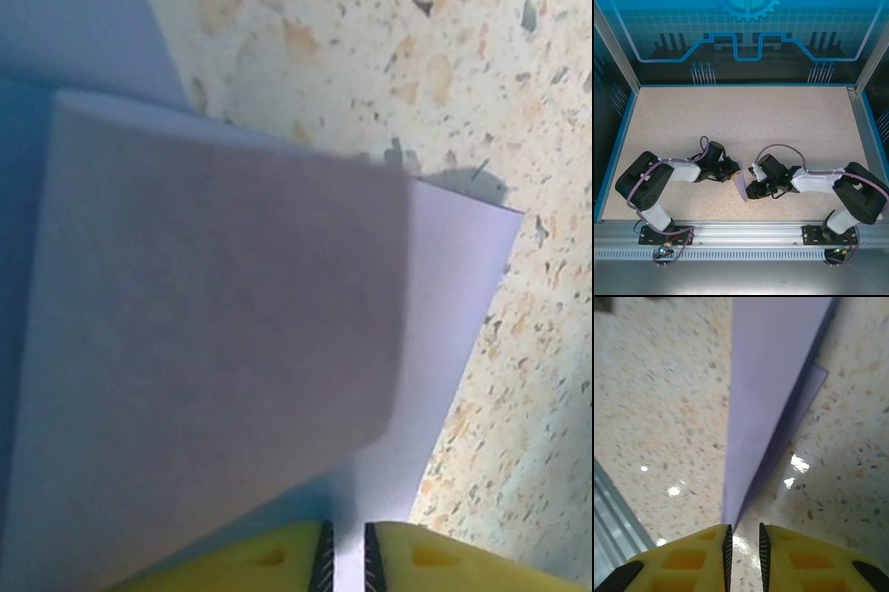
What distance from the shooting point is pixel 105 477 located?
2.53 inches

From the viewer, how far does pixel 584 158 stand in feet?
0.340

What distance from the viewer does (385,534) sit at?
8.2 centimetres

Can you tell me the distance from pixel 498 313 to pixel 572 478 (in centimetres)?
8.7

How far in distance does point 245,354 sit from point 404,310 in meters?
0.025

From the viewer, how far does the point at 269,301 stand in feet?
0.226

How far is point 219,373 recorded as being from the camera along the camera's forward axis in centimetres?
6.8

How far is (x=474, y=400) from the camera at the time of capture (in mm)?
111

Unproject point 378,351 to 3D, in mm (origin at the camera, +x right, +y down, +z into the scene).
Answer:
(11, 7, 85)

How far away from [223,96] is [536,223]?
0.062 m

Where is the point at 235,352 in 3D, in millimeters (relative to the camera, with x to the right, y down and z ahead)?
(-6, 6, 69)

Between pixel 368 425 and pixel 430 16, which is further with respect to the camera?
pixel 368 425

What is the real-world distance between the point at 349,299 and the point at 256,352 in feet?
0.043

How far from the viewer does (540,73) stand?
8.6 centimetres

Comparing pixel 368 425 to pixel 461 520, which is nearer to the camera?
pixel 368 425

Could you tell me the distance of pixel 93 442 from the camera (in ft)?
0.202

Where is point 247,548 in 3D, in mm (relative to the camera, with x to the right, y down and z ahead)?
(-6, 30, 80)

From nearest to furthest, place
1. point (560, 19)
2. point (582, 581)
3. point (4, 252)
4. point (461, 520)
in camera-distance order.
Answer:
point (4, 252)
point (560, 19)
point (461, 520)
point (582, 581)

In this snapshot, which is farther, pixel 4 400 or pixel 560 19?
pixel 560 19

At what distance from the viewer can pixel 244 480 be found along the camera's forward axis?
0.078 meters

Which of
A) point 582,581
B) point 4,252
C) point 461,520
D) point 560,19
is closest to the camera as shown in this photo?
point 4,252

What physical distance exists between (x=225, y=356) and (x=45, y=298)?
20mm
